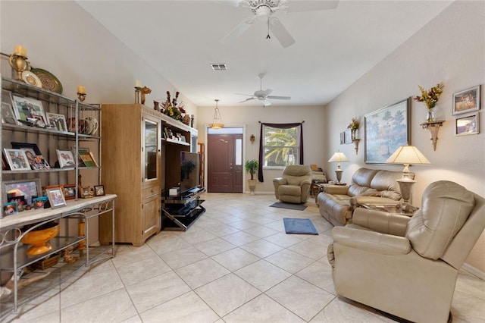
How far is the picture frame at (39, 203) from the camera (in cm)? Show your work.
Opposite edges: (32, 201), (48, 201)
Physical size ≈ 13.9 cm
Size in the image = 48 - 32 = 16 px
Focal length ≈ 210 px
Depth = focal length × physical size / size in the image = 210 × 13.9 / 16 = 182.4 cm
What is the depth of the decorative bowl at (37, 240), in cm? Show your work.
Opposite edges: (21, 230), (59, 230)
Physical size ≈ 33.5 cm
Size in the image = 59 - 21 = 38 px
Depth = focal length × physical size / size in the image = 210 × 33.5 / 38 = 185.1 cm
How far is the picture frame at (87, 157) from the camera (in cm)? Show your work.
Opposite edges: (82, 148), (91, 167)
Physical size ≈ 24.4 cm
Size in the image = √((91 - 82)² + (167 - 148)²) = 21 px
Depth = focal length × physical size / size in the image = 210 × 24.4 / 21 = 244.0 cm
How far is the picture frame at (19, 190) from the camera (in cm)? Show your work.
Opposite edges: (3, 186), (40, 186)
Physical size ≈ 32.7 cm
Size in the image = 40 - 3 = 37 px
Depth = focal length × physical size / size in the image = 210 × 32.7 / 37 = 185.6 cm
